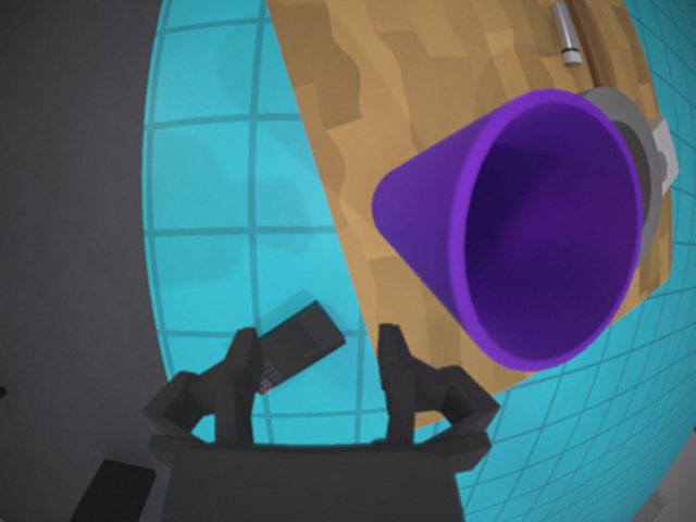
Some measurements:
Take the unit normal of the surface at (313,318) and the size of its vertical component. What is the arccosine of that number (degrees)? roughly 1°
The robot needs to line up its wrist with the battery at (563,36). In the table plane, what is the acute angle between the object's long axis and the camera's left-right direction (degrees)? roughly 85°
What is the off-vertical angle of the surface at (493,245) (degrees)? roughly 5°
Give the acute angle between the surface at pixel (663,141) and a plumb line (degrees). roughly 90°
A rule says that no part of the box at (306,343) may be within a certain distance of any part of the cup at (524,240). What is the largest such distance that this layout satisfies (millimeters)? roughly 47mm
